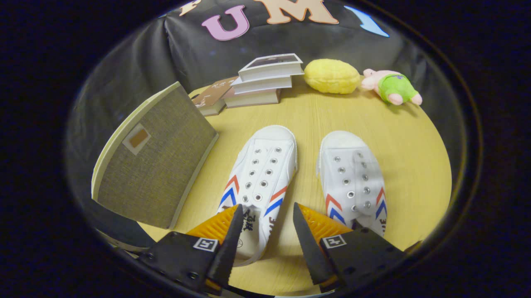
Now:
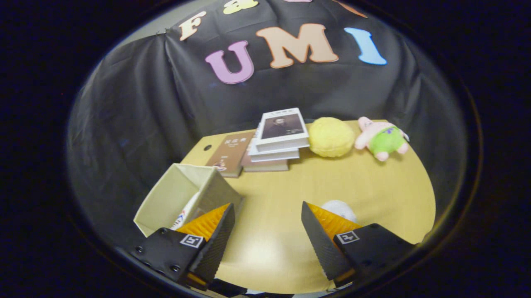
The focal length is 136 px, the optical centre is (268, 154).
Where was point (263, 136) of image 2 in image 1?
[249, 66]
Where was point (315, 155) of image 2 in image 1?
[312, 89]
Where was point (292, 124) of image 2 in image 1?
[285, 58]
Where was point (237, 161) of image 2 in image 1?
[219, 96]
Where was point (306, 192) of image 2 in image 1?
[299, 126]
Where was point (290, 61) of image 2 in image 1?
[287, 18]
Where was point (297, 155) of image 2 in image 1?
[289, 85]
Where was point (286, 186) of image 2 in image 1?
[274, 118]
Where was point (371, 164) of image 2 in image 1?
[381, 110]
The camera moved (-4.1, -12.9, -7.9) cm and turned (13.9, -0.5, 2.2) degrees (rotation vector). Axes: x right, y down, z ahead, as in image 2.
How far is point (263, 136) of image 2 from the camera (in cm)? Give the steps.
Same point in image 1: (249, 66)
Lens distortion: too large to triangulate
Depth by eye ≈ 43.9 cm
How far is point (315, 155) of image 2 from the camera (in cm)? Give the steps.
Same point in image 1: (312, 89)
Lens distortion: too large to triangulate
Depth by eye ≈ 46.8 cm
